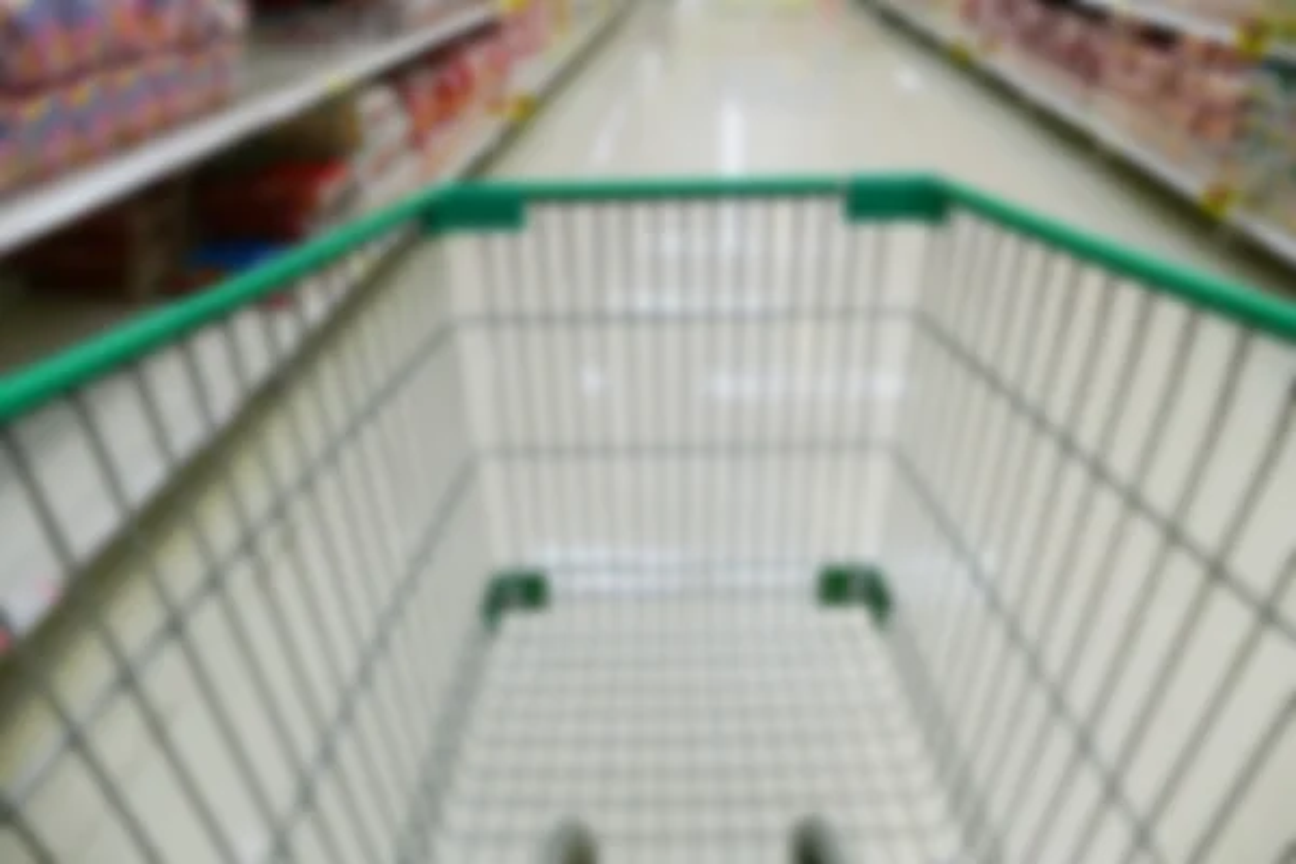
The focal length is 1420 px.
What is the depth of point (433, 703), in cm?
119.0
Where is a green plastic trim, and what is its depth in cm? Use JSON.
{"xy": [476, 210], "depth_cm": 111.6}
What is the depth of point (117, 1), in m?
1.493
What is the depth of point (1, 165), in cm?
133.5
